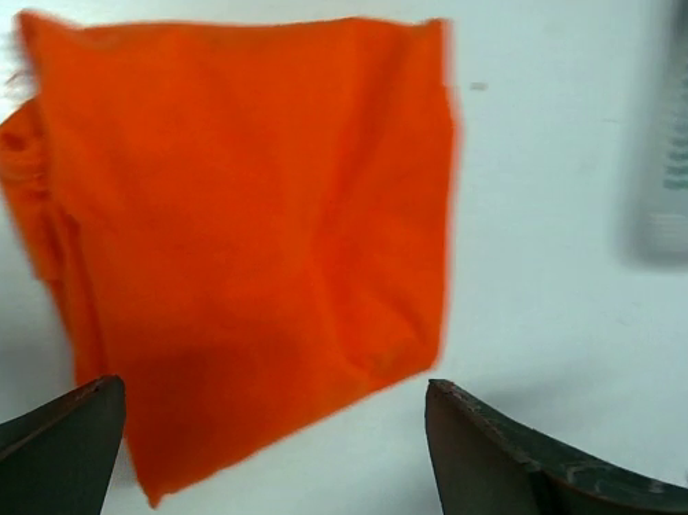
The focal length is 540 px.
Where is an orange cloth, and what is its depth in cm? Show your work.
Position in the image: (227, 192)
Endpoints: (217, 470), (226, 26)
Span in the image = sqrt((226 - 217)^2 + (470 - 26)^2) = 444 px
Real span ≈ 20.7 cm
Distance = focal length * real span / span in the image = 540 * 20.7 / 444 = 25.2 cm
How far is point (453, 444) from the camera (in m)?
0.122
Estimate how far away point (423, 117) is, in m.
0.277
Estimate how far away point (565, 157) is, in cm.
39.2
